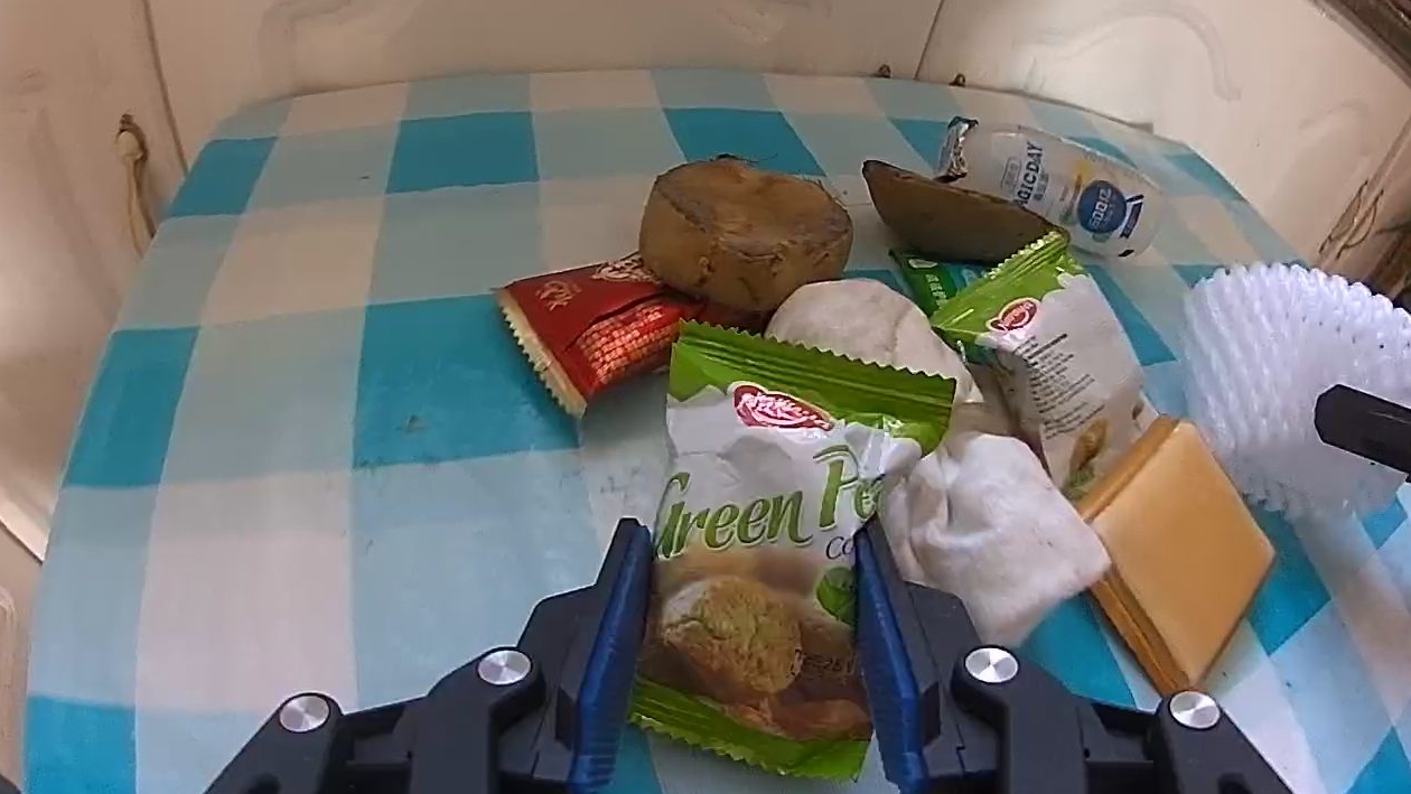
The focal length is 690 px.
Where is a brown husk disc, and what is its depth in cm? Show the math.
Pixel: (747, 226)
Endpoints: (643, 212), (845, 268)
Span in pixels = √((845 - 643)² + (268 - 212)²) = 210 px
Physical span ≈ 5.5 cm
Distance from the camera = focal length · physical span / span in pixels = 690 · 5.5 / 210 = 18.1 cm
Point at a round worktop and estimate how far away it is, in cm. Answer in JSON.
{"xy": [232, 417], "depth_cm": 14.1}
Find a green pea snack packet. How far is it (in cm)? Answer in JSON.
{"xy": [772, 529], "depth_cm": 11.4}
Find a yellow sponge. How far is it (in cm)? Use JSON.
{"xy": [1180, 562], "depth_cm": 14.5}
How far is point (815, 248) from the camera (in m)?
0.172
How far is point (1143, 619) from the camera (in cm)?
13.8
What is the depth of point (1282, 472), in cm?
17.1
